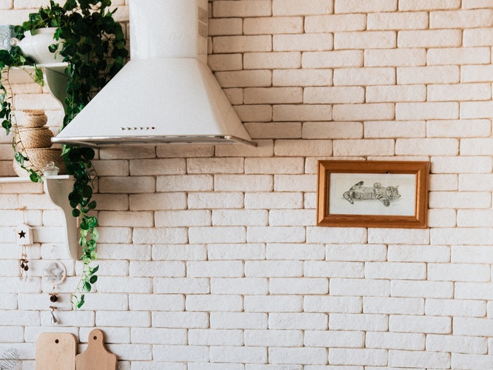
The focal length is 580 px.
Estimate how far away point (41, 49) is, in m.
2.03
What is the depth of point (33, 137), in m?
2.06
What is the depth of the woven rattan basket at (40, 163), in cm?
205.5
